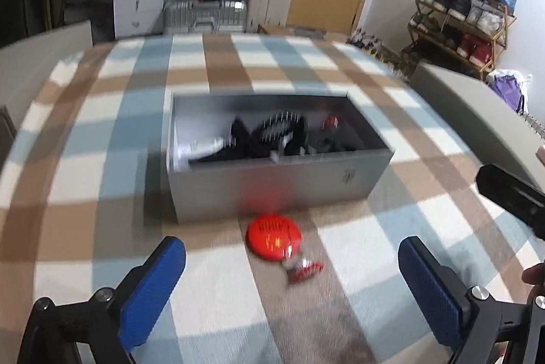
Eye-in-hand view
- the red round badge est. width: 0.043 meters.
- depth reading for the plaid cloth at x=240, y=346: 0.138 meters.
